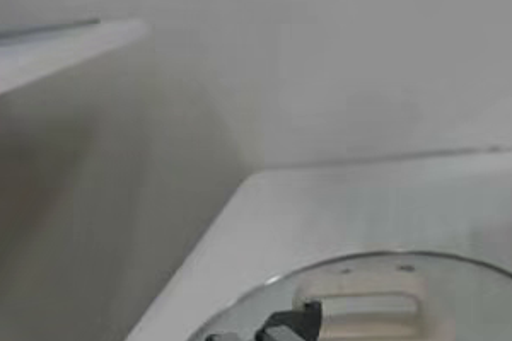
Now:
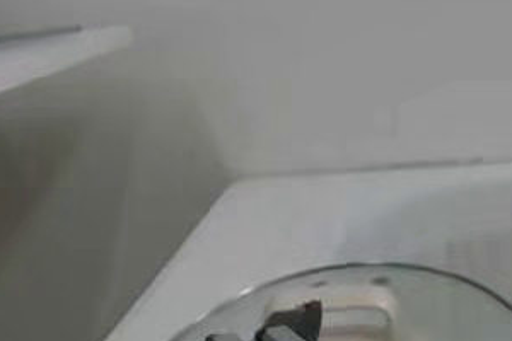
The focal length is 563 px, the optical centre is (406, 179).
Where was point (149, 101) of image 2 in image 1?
[167, 94]
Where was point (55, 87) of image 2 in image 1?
[74, 82]
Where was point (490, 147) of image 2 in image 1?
[509, 134]
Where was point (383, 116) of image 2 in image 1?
[400, 105]
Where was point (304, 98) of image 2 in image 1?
[321, 87]
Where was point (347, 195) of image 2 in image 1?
[366, 184]
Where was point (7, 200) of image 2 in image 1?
[29, 195]
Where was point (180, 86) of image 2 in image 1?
[197, 78]
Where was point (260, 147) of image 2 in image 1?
[278, 138]
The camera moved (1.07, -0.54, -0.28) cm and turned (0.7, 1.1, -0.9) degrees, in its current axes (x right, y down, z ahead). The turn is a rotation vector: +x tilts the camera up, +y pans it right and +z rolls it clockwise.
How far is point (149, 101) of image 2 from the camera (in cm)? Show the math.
Same point in image 1: (167, 94)
Lens distortion: small
Corrected for the turn = (167, 94) rotated by (-0.7, -1.1, 0.9) degrees = (156, 96)
Shift in x = 156 - 149 = 7 px, too small to triangulate
Depth by eye ~ 71.0 cm
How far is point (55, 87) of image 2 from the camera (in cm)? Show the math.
Same point in image 1: (74, 82)
Lens distortion: small
Corrected for the turn = (74, 82) rotated by (-0.7, -1.1, 0.9) degrees = (62, 83)
Shift in x = 62 - 55 = 7 px, too small to triangulate
Depth by eye ~ 70.6 cm
